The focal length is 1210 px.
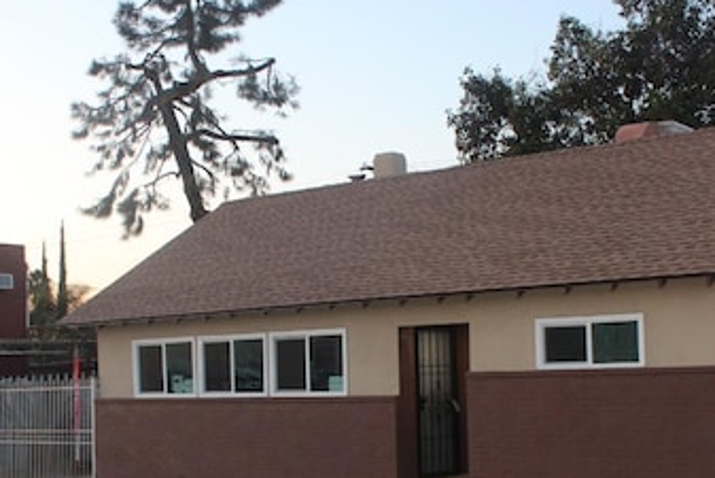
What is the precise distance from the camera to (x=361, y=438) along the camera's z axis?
16.2 meters

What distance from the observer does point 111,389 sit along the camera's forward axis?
19.8m

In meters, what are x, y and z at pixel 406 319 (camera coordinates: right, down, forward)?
(0.64, 1.07, 16.01)

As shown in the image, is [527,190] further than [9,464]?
No

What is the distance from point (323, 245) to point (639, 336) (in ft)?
20.8

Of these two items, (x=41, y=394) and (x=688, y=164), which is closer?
(x=688, y=164)

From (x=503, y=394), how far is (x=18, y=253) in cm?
2112

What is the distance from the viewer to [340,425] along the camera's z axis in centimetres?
1645

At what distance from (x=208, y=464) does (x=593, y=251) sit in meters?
6.97

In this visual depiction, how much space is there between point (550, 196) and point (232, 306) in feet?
15.8

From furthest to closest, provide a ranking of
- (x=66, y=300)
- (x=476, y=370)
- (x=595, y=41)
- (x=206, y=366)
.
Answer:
(x=66, y=300) > (x=595, y=41) > (x=206, y=366) > (x=476, y=370)

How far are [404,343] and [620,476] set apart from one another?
3.70 m

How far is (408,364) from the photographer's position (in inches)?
641

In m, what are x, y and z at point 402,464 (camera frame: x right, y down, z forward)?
(0.59, 2.98, 15.95)

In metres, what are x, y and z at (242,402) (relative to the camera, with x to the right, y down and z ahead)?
(-1.68, 2.39, 17.67)

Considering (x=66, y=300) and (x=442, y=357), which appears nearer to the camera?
(x=442, y=357)

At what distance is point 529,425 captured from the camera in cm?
1446

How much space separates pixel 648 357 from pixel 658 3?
2224 centimetres

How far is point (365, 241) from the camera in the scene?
720 inches

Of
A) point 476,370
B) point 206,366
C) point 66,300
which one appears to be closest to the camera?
point 476,370

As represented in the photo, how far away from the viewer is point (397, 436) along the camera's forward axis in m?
15.9

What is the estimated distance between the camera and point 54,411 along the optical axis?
20560 mm

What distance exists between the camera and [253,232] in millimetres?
21148
